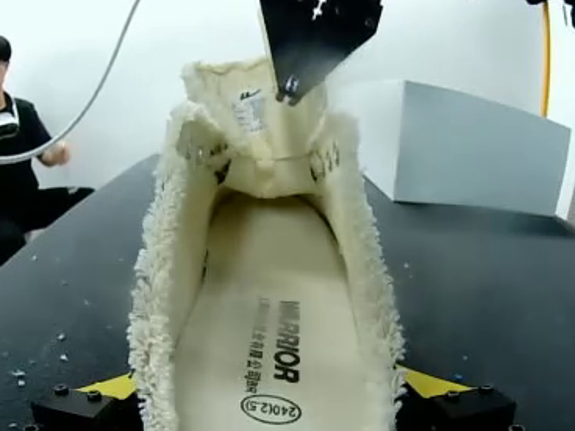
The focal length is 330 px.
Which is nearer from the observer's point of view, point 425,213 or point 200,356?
point 200,356

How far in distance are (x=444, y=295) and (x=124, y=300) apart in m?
0.196

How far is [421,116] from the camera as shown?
341mm

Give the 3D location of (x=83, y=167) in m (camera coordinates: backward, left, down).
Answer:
(-1.392, 0.991, -0.263)

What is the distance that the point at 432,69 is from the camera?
1347mm

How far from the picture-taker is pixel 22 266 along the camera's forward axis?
0.652 ft

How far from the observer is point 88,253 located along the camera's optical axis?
0.732ft

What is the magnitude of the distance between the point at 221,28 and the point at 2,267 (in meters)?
1.344

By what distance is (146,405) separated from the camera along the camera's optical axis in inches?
2.53

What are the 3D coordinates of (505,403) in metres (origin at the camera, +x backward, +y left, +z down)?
(-0.059, -0.055, 0.044)

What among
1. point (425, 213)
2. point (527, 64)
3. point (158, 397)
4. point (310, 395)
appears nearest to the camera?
point (158, 397)

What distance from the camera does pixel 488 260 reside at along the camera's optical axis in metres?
0.239

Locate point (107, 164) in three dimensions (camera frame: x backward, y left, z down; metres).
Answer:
(-1.404, 0.855, -0.266)

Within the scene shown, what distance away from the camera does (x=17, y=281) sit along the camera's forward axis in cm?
17.8

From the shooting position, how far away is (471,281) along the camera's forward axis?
0.205m

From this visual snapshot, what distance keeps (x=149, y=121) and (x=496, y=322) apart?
4.888 ft

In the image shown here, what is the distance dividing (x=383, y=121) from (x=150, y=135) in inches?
49.20

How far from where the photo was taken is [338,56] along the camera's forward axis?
0.111m

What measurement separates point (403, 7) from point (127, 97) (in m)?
1.312

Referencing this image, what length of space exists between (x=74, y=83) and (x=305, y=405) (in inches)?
66.24

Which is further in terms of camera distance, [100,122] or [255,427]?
[100,122]

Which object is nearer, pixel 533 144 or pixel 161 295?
pixel 161 295

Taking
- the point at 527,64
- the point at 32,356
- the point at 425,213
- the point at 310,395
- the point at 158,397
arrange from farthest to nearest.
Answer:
1. the point at 527,64
2. the point at 425,213
3. the point at 32,356
4. the point at 310,395
5. the point at 158,397
